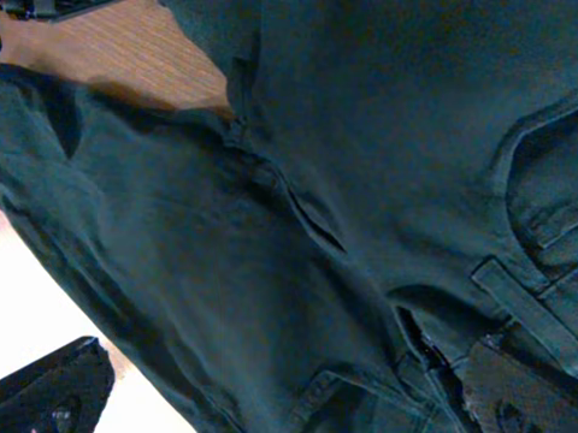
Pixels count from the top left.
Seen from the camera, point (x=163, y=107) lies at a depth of 37.0 cm.
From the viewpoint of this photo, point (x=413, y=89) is 23.2 cm away.
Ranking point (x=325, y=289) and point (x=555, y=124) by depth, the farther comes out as point (x=325, y=289).
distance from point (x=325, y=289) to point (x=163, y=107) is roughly 23.2 cm
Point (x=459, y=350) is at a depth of 22.2 cm.
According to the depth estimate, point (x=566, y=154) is 20.8 cm from the camera.
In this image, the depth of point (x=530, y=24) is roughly 21.3 cm.
